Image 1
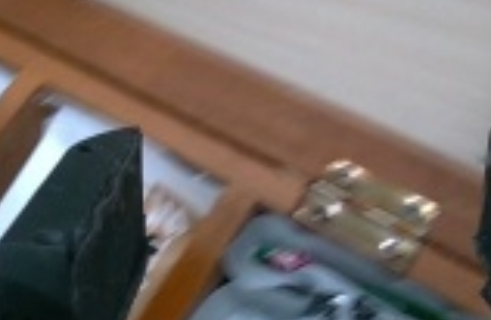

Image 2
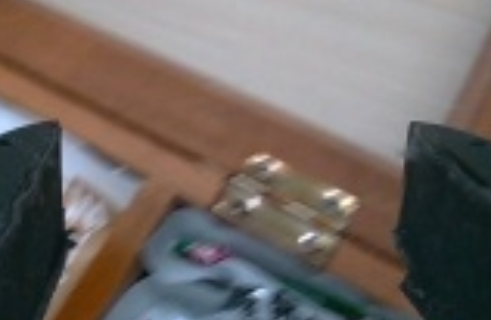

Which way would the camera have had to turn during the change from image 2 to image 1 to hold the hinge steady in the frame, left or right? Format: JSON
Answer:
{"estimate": "right"}
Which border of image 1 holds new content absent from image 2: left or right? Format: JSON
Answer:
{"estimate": "left"}
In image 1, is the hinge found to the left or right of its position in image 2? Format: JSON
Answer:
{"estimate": "right"}
